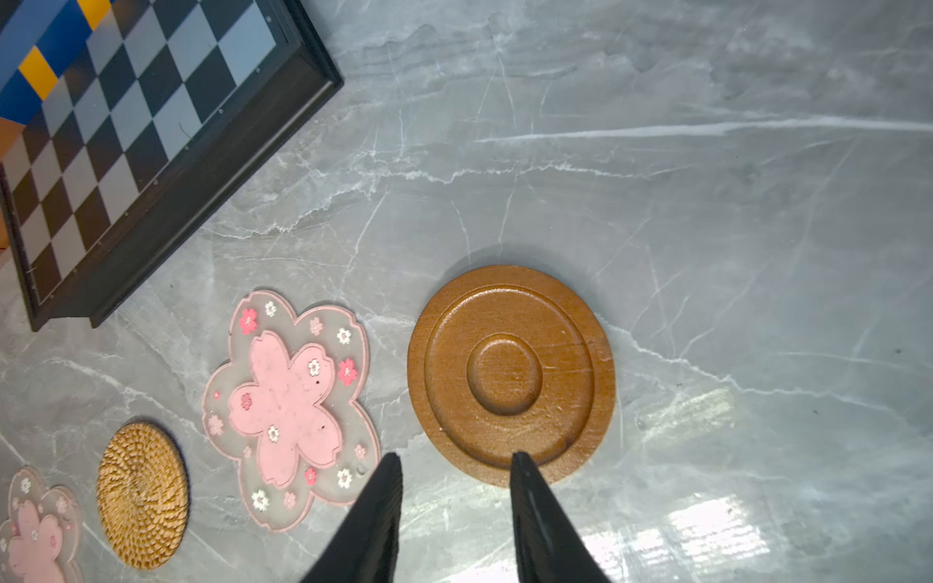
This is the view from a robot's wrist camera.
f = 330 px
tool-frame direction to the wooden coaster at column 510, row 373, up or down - down
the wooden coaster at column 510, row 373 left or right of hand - right
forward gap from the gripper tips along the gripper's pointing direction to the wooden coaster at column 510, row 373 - 3.0 in
